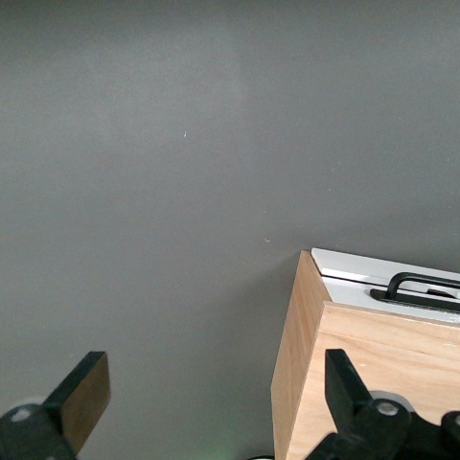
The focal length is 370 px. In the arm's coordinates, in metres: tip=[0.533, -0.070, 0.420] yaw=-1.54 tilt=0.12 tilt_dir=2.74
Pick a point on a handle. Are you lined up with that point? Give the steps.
Handle: pixel (457, 292)
Where the gripper would land: (249, 218)
Gap right in the picture ≈ 0.265 m
Gap up in the picture ≈ -0.077 m
Picture right, in the arm's axes = (cos(yaw), sin(yaw)) = (cos(-1.54), sin(-1.54)) = (0.031, -1.000)
Picture up, in the arm's axes = (-sin(yaw), cos(yaw)) = (1.000, 0.031)
Move = gap right × picture right + gap up × picture up = 0.265 × (0.031, -1.000) + (-0.077) × (1.000, 0.031) = (-0.069, -0.267) m
Target = tip + move = (0.533, -0.070) + (-0.069, -0.267) = (0.464, -0.337) m
Distance to move = √((-0.069)² + (-0.267)²) = 0.276 m
Lined up (within 0.02 m)? 0.276 ≥ 0.02, so no
